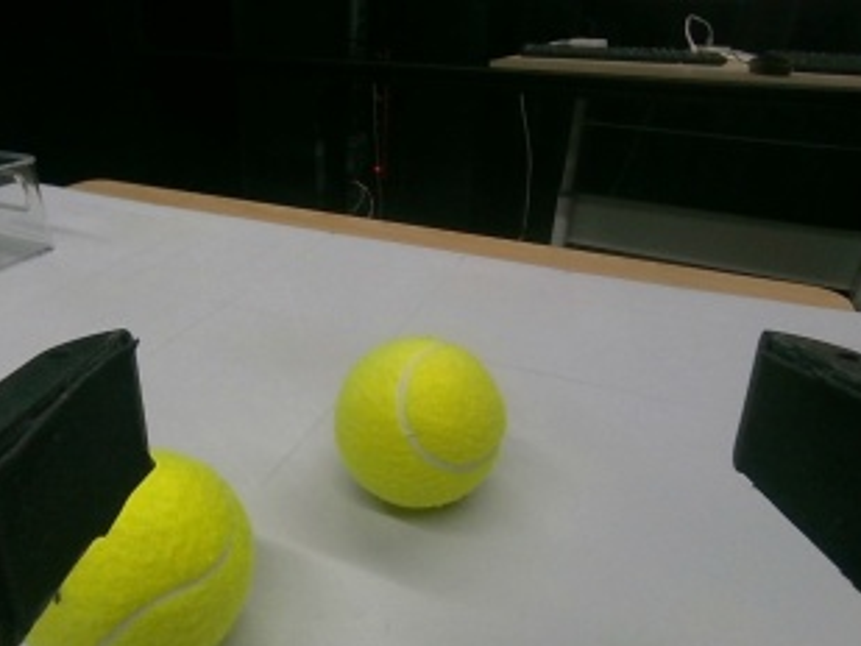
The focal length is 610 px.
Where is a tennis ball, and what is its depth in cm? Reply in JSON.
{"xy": [422, 405], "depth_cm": 20.8}
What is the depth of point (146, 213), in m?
0.566
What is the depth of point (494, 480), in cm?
25.6
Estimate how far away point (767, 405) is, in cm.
8.2
